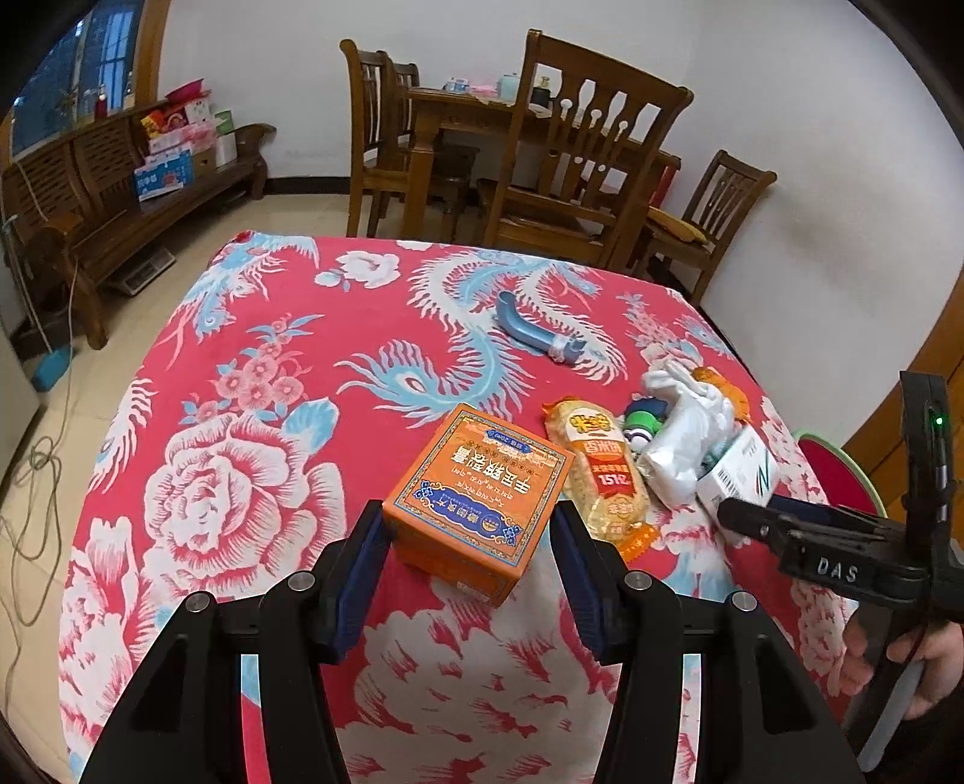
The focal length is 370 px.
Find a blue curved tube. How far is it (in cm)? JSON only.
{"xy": [523, 330], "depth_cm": 26.7}
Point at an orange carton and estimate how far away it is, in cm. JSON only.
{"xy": [470, 512], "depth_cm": 10.5}
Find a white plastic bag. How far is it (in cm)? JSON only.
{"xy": [701, 417], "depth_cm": 19.4}
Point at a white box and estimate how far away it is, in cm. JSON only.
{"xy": [748, 474], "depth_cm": 19.4}
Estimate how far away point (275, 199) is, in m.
1.886
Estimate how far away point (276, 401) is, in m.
0.190
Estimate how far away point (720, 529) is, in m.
0.188
